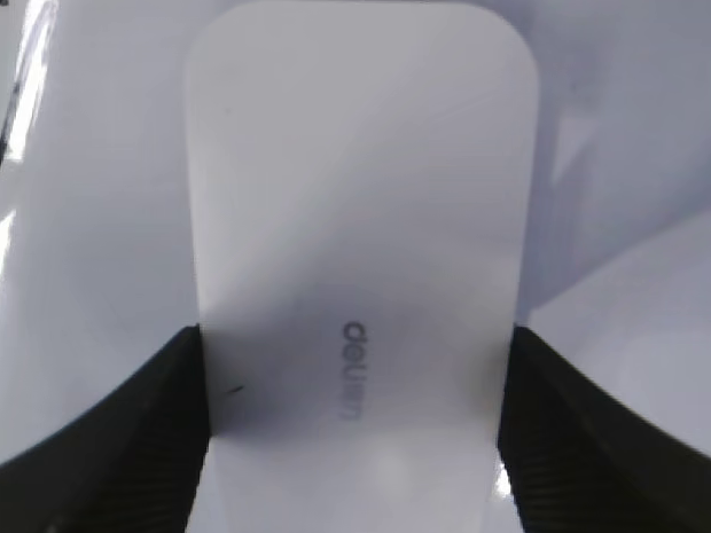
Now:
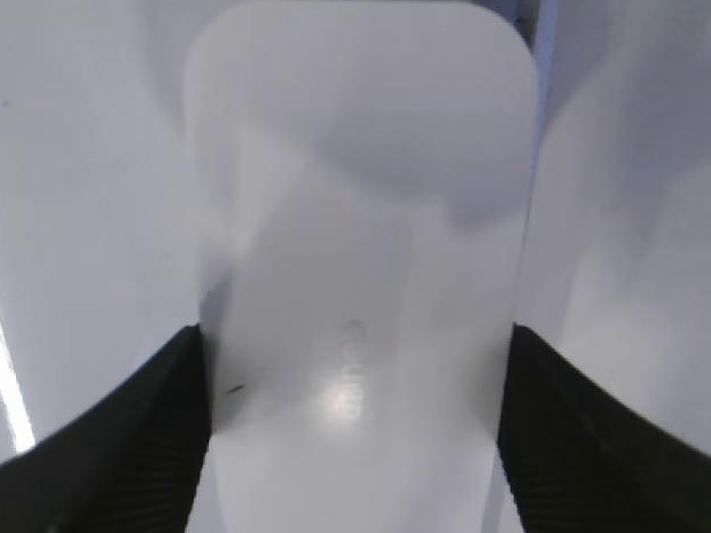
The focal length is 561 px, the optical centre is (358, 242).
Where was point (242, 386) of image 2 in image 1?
moved
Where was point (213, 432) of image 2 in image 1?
moved
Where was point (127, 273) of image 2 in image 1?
out of view
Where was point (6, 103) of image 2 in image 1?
out of view
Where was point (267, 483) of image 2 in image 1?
out of view
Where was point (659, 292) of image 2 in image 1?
out of view
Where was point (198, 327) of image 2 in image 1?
on the gripper
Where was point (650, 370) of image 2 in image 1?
out of view
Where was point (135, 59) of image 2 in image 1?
out of view
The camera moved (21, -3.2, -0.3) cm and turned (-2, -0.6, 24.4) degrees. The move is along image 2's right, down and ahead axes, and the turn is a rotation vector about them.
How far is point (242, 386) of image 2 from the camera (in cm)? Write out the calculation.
Match in image 1: it moved, so can't triangulate
Estimated depth: about 11.3 cm
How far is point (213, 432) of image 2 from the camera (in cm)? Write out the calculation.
Match in image 1: it moved, so can't triangulate
Estimated depth: about 11.7 cm
